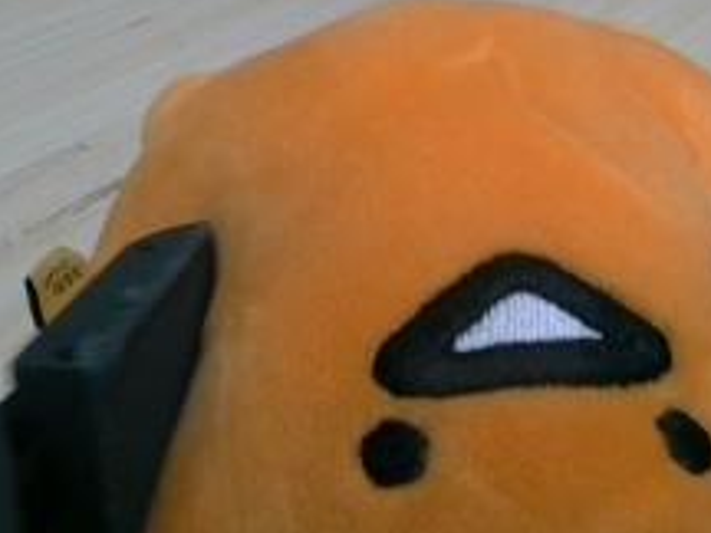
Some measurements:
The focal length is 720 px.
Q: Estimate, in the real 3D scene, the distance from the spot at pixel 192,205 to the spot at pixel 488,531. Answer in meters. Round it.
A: 0.06
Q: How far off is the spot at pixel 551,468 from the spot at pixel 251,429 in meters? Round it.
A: 0.03
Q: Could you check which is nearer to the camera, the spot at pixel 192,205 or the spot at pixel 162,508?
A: spot at pixel 162,508
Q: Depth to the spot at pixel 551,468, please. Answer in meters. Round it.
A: 0.07
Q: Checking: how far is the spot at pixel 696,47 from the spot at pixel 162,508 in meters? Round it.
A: 0.26
